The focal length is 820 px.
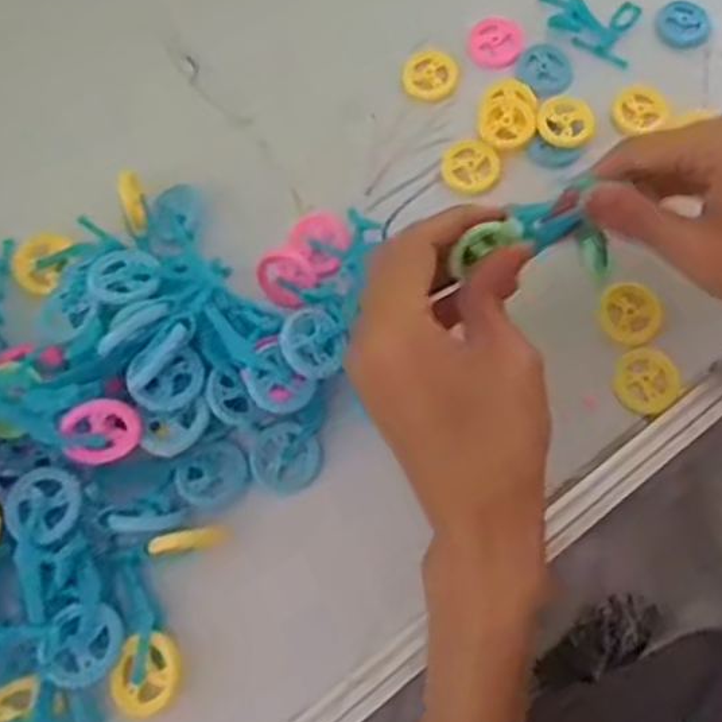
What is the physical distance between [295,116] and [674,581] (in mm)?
343

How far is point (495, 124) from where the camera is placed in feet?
1.32

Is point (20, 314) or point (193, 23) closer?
point (20, 314)

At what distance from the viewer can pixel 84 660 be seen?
1.186 ft

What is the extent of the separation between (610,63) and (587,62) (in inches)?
0.50

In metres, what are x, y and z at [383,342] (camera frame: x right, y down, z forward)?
(0.009, -0.008, 0.289)

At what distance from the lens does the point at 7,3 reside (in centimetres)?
46.3

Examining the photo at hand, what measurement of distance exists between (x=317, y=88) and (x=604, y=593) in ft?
1.08

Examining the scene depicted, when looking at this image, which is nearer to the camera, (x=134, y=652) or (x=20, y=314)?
(x=134, y=652)

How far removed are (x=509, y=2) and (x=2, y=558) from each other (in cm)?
35.7

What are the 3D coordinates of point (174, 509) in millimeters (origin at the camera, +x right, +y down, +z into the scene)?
(-75, 58, 375)

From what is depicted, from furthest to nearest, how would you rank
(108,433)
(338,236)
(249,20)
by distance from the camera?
(249,20) > (338,236) > (108,433)

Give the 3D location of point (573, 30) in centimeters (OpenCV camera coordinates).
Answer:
(11.6, -18.1, 41.2)

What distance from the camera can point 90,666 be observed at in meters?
0.36

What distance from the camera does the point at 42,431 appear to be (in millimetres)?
348

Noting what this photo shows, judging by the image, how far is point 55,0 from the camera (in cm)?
46.1

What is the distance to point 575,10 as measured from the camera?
1.357 ft

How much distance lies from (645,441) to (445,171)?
0.530 ft

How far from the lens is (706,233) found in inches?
11.88

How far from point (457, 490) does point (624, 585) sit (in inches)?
9.70

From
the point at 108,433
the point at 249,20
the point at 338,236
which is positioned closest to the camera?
the point at 108,433

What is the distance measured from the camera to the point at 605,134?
39.8cm
